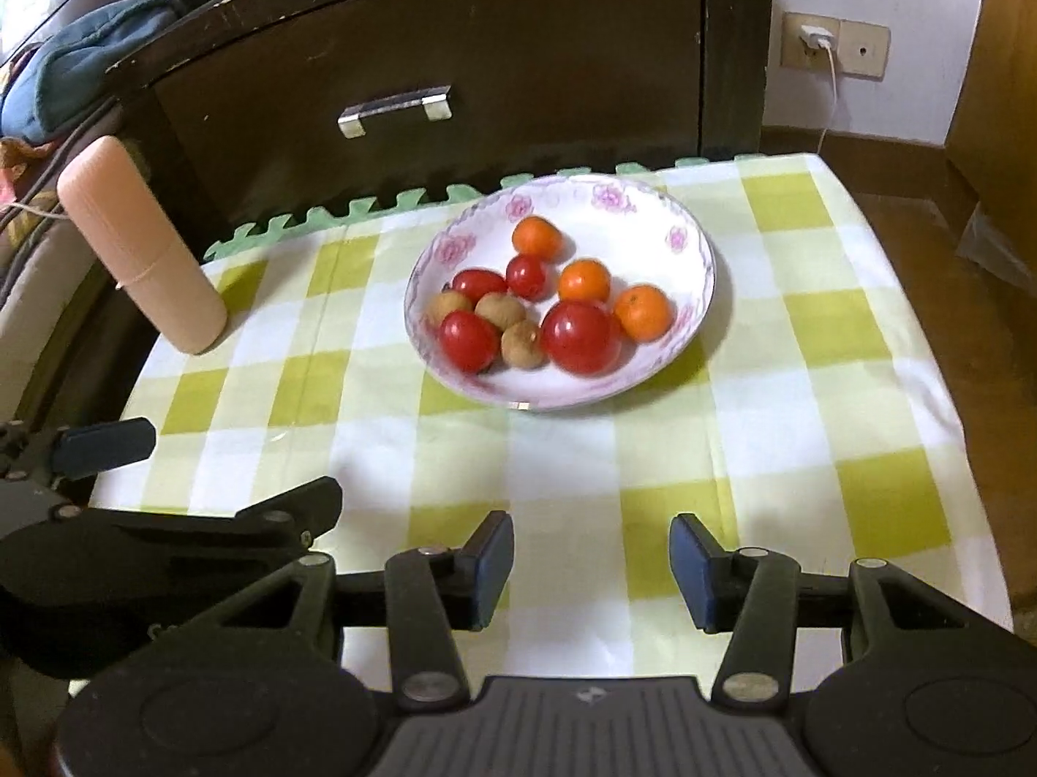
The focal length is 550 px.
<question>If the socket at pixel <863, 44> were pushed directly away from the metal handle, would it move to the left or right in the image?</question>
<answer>right</answer>
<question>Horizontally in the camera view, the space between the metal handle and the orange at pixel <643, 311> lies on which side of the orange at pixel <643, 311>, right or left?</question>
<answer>left</answer>
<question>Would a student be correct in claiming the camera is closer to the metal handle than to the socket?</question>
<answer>yes</answer>
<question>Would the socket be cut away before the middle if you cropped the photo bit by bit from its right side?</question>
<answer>yes</answer>
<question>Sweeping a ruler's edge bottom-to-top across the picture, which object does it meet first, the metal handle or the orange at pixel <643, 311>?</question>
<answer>the orange</answer>
